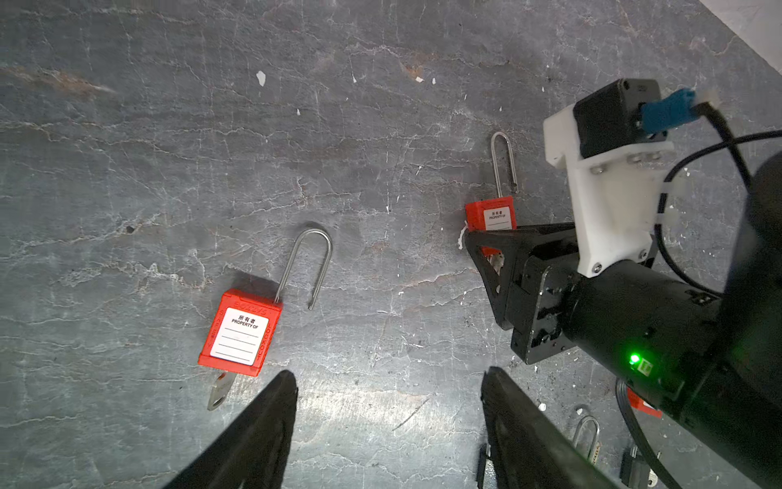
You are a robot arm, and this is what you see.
Query: How far forward along the tool axis does the key sit relative to the gripper's fingertips? In mm, please. Number only.
Result: 61
Query: If I want the jaws centered on the key vertically in the wrist view, how far up or down do I go? In mm, please. Number only. Count down as positive.
Result: 85
Query: left or right for the key
Result: left
